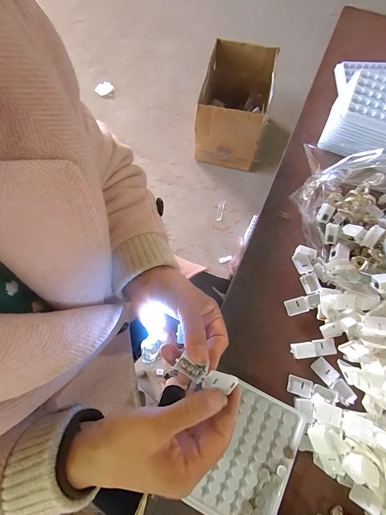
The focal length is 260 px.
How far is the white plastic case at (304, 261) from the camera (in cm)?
35.4
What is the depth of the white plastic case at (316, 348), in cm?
32.4
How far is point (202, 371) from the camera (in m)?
0.220
